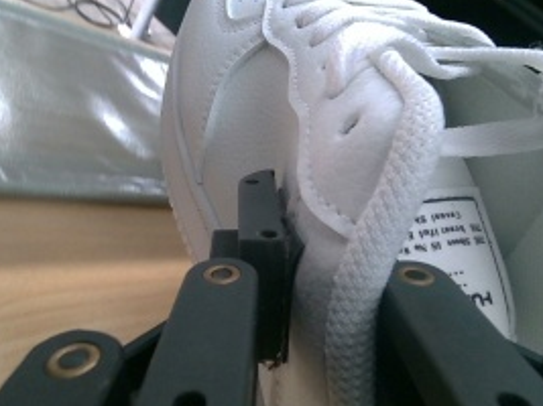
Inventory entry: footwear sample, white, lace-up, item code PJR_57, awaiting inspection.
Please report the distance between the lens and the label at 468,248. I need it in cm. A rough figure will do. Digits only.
12

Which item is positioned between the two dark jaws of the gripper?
Part of a white shoe

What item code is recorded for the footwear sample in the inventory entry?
PJR_57

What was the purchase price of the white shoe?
The purchase price of the shoe cannot be determined from the photo.

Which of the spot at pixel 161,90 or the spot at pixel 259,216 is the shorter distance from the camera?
spot at pixel 259,216

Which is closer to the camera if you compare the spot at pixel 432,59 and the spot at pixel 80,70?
spot at pixel 432,59

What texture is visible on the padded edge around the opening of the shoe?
The padded edge has a woven, textile-like texture.

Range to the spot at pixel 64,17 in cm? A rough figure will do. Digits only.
48

